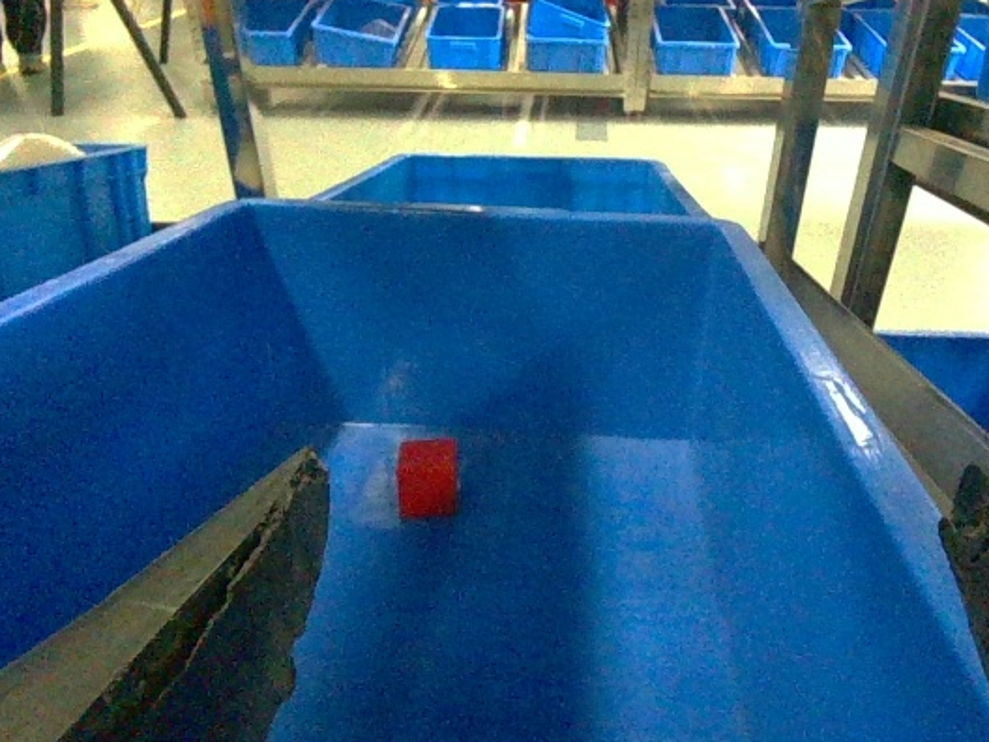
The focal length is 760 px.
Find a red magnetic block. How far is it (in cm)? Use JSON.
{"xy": [426, 460], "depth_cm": 46.5}
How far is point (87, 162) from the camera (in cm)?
82.7
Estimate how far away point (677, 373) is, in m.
0.54
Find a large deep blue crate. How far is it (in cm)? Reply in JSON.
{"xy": [29, 222], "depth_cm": 74.1}
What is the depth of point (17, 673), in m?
0.06
